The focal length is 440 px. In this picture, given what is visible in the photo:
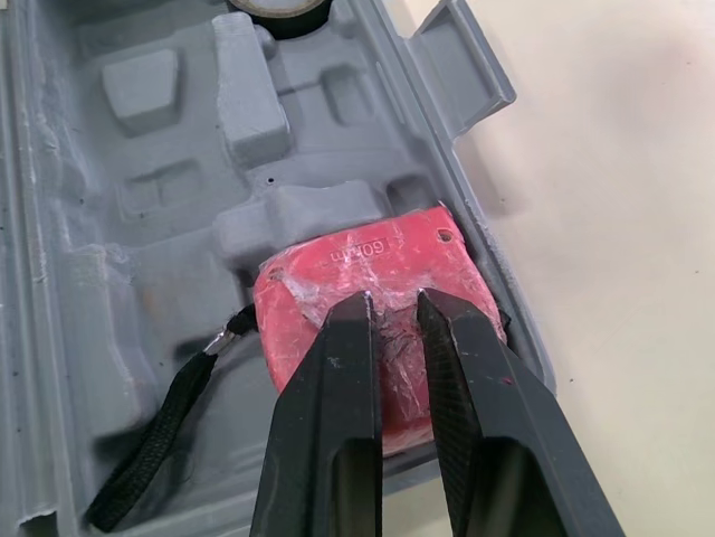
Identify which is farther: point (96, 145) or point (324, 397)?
point (96, 145)

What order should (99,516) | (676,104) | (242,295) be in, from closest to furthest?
(99,516) < (242,295) < (676,104)

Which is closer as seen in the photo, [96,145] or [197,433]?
[197,433]

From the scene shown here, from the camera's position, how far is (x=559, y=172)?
14.2 centimetres

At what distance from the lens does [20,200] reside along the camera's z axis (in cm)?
13.0

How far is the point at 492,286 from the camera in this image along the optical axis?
0.382ft

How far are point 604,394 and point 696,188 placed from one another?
0.247 feet

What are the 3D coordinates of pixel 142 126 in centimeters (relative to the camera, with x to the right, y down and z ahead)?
(-7.5, -4.7, 14.8)

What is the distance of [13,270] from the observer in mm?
121

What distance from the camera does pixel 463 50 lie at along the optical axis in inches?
5.06

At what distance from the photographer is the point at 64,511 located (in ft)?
0.33

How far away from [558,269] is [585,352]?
0.03m

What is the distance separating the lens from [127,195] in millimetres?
141

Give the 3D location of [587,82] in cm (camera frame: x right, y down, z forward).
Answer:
(7.9, -6.5, 15.4)

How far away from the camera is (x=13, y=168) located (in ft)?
0.43

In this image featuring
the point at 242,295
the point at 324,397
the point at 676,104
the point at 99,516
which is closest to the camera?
the point at 324,397

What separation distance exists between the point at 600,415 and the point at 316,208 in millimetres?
96

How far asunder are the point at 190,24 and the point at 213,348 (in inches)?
4.83

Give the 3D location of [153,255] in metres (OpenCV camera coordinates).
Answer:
(-0.063, -0.003, 0.132)

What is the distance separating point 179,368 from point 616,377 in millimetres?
121

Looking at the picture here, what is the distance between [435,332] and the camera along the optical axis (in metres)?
0.09

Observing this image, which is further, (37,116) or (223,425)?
(37,116)

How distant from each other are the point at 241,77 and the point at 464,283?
9.8 cm
